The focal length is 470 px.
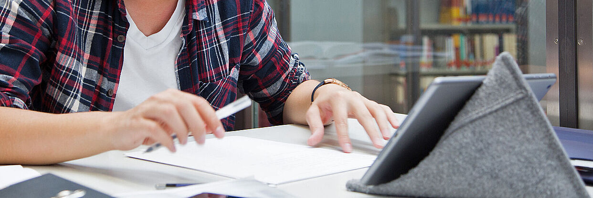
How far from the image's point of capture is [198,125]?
1.52 ft

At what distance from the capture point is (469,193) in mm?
378

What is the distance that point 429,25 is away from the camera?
2.65 metres

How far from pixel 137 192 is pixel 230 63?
0.67 meters

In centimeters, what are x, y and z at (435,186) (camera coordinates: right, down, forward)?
(12, 7, 39)

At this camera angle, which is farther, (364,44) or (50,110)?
(364,44)

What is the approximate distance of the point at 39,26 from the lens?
2.50ft

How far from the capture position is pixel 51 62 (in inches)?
33.2

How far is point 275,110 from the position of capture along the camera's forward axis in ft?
3.65

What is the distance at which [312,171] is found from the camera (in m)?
0.54

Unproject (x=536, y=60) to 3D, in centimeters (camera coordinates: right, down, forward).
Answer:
(86, -14, 169)

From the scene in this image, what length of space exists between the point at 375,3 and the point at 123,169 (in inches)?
97.1

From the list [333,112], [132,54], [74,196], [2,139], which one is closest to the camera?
[74,196]

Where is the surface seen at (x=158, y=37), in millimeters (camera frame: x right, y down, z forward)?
(-277, -124, 945)

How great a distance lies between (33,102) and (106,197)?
557 mm

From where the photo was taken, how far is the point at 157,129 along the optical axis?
467mm

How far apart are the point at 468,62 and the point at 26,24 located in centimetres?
221

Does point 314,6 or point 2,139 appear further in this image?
point 314,6

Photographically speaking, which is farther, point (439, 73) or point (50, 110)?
point (439, 73)

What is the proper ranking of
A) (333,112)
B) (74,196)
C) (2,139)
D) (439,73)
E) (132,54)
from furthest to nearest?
(439,73), (132,54), (333,112), (2,139), (74,196)

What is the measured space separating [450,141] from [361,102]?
387 millimetres

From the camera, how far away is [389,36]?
2812 mm

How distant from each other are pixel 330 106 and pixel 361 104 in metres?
0.07
